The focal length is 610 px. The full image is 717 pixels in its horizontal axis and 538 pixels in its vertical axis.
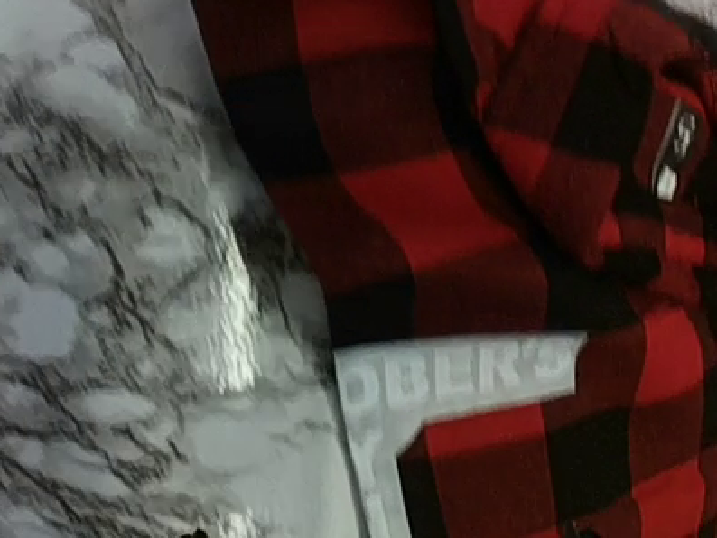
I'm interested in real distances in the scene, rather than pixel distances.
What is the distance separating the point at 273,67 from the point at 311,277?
64 mm

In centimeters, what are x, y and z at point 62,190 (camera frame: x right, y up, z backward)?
(-8.5, 2.2, -16.1)

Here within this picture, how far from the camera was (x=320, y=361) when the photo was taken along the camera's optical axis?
7.25 inches

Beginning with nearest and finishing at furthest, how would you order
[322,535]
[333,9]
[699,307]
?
[333,9] → [322,535] → [699,307]

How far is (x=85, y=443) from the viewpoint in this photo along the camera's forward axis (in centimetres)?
15.9

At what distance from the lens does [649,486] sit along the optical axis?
0.663ft

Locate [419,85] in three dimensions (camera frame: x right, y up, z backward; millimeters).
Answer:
(17, 52, -167)

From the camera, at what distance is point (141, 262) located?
0.550 ft

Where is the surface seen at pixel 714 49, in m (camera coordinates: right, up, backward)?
(0.150, 0.092, -0.216)

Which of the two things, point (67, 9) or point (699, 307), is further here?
point (699, 307)

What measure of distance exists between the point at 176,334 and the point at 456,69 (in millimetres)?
110

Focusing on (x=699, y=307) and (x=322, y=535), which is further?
(x=699, y=307)

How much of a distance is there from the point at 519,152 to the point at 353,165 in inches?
1.91

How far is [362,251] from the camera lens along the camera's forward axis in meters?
0.168

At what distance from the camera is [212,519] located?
0.169 meters

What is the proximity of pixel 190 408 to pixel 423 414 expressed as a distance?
69 mm

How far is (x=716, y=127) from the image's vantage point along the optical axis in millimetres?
210

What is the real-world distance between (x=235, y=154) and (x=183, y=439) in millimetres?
86

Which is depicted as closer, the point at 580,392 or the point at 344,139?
the point at 344,139

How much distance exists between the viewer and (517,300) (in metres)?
0.163

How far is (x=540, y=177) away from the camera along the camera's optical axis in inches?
6.71

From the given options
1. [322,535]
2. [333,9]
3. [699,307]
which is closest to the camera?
[333,9]
